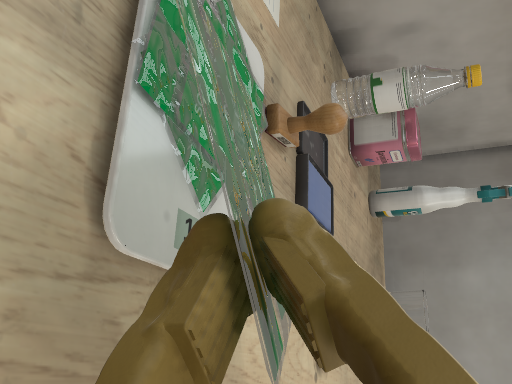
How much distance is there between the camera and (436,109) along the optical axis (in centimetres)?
100.7

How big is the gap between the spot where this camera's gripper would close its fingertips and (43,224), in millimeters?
121

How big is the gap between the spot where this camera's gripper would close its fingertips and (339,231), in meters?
0.589

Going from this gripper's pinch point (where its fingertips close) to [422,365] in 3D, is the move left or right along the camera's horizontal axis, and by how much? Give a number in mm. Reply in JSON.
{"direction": "right", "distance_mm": 26}

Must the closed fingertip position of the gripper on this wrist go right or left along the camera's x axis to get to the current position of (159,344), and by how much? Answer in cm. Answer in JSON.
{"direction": "left", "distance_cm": 1.9}

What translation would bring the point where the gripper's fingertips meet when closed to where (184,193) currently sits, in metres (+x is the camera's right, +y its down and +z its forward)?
(-0.043, -0.015, 0.152)

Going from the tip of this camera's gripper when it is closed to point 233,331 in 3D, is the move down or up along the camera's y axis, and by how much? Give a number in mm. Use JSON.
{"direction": "down", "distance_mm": 18}

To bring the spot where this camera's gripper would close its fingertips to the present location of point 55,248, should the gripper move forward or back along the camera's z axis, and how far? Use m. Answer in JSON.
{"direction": "forward", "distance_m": 0.080}

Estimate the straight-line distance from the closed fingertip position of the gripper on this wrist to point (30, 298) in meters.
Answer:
0.119

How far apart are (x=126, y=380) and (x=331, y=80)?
0.721 m

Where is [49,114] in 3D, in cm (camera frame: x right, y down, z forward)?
(-9.6, -3.6, 22.0)

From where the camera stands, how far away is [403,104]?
2.339 feet

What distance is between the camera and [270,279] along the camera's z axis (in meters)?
0.125

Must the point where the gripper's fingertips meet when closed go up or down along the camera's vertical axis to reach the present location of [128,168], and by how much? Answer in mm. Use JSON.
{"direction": "up", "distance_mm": 28}

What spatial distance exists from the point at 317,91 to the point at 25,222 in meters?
0.531

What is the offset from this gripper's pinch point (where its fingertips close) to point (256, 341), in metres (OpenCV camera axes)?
(0.001, 0.112, 0.267)

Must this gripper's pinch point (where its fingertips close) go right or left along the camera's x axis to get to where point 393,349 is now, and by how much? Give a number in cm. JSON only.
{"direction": "right", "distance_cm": 2.3}

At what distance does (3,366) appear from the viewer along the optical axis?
18.6 centimetres

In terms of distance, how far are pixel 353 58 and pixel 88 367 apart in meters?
0.759

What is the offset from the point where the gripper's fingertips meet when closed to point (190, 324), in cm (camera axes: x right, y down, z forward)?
(-1.3, 1.2, -3.7)
